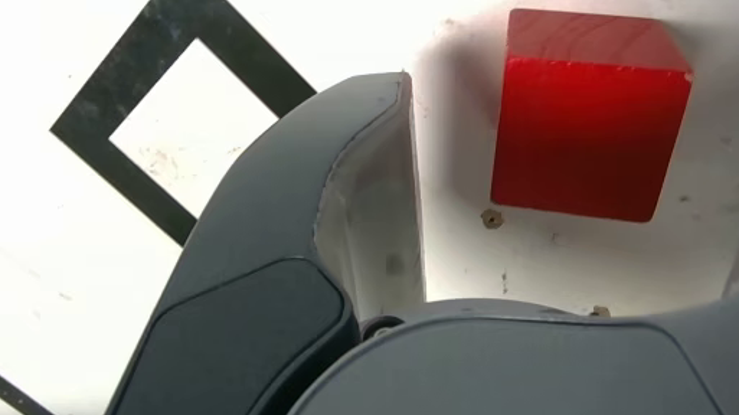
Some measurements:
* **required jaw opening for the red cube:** 3.9 cm
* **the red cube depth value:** 12.2 cm
